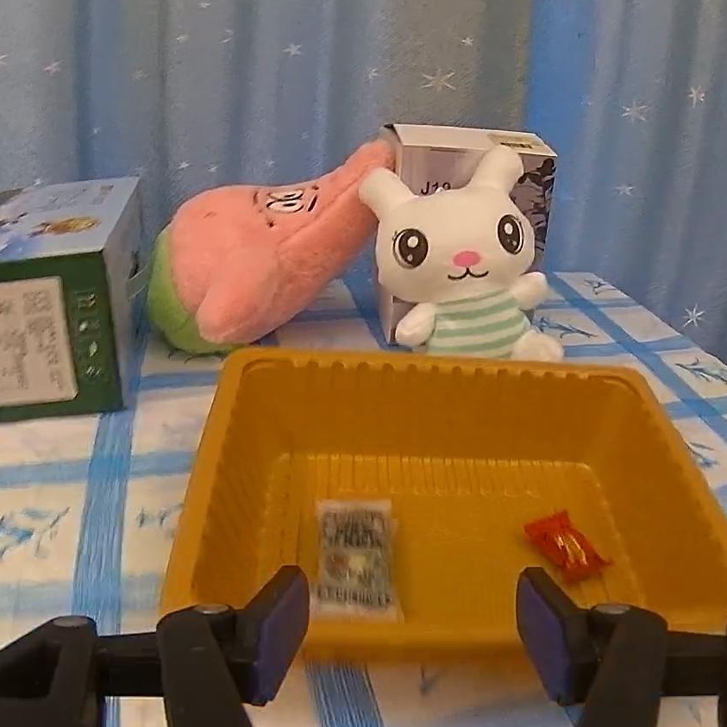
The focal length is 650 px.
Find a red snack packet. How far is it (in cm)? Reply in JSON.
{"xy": [554, 534], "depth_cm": 36.2}
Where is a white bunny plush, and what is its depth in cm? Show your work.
Position in the image: (454, 253)
Opposite edges: (381, 284), (532, 250)
Apparent size = √((532 − 381)² + (284 − 250)²) = 155 px
Physical size ≈ 11.8 cm
Distance from the camera = focal length × physical size ÷ apparent size = 650 × 11.8 ÷ 155 = 49.5 cm
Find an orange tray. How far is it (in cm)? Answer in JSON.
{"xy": [477, 448], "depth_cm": 42.7}
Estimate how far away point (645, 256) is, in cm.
78.8
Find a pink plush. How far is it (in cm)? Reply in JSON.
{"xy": [252, 253], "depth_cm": 48.2}
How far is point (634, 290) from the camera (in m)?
0.81
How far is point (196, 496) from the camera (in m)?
0.29
